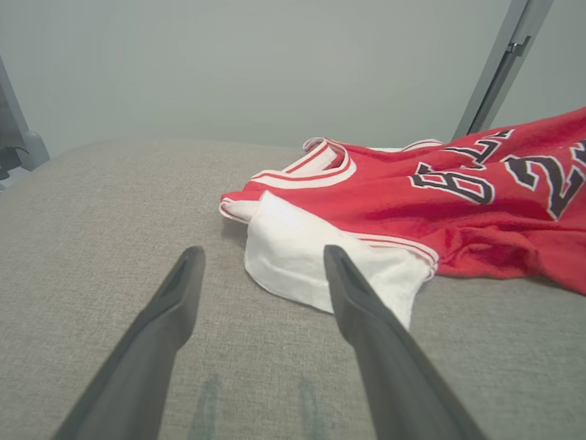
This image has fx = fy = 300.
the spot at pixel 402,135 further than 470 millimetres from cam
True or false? true
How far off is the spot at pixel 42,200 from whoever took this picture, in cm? 26.0 centimetres
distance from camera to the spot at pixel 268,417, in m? 0.137 metres
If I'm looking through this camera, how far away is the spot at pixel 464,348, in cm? 17.5 centimetres
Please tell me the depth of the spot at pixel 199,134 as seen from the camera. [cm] 65.6 centimetres
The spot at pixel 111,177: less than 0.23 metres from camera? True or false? false
